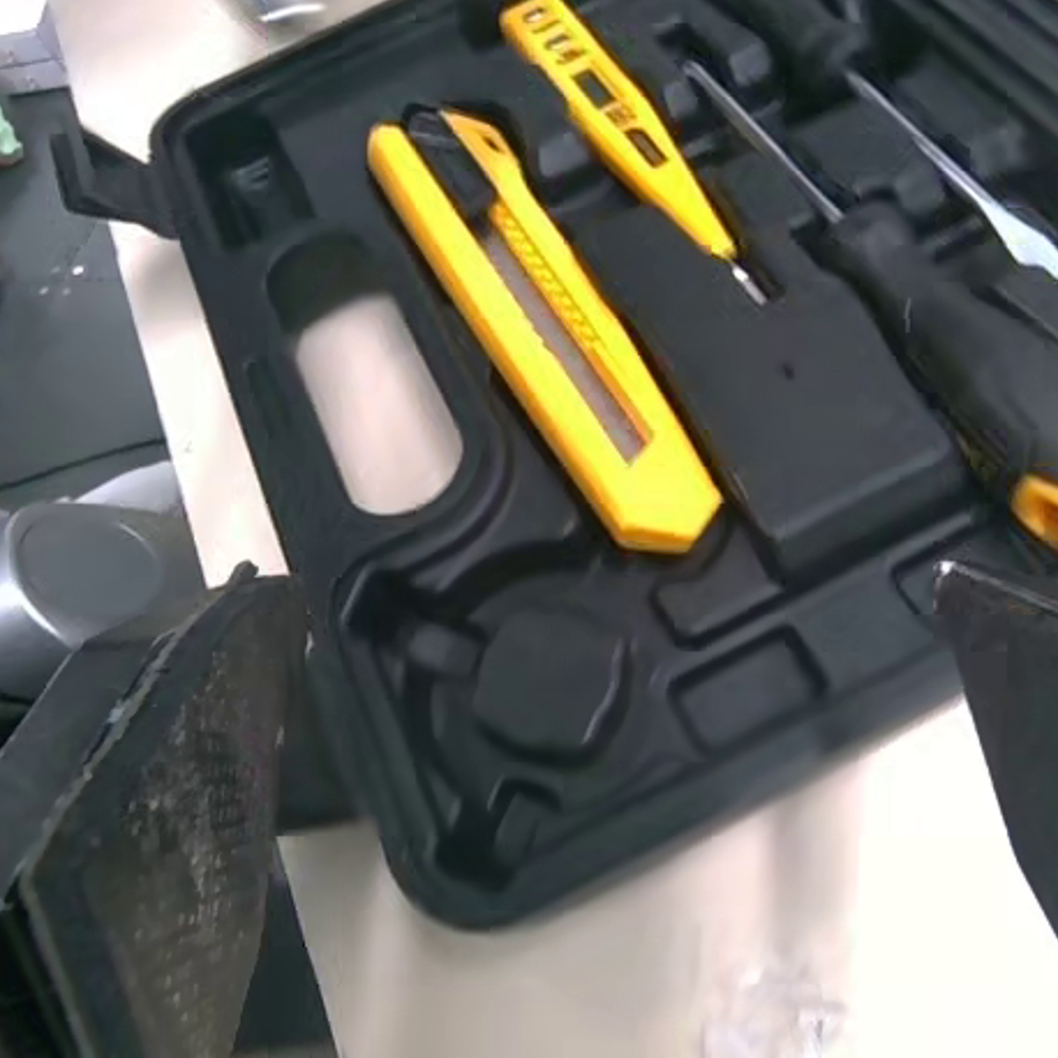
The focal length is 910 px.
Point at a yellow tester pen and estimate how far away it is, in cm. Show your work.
Pixel: (620, 112)
Endpoints: (616, 171), (668, 129)
Size in the image = sqrt((668 - 616)^2 + (171 - 129)^2) = 67 px
Actual size ≈ 1.7 cm
Distance = focal length * actual size / size in the image = 910 * 1.7 / 67 = 23.1 cm
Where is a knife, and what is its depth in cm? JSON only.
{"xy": [539, 333], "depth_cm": 19.2}
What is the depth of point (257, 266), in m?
0.21
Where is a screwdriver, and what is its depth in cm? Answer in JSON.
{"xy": [978, 375], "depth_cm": 16.5}
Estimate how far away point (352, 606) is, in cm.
16.1
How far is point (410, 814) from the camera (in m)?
0.14
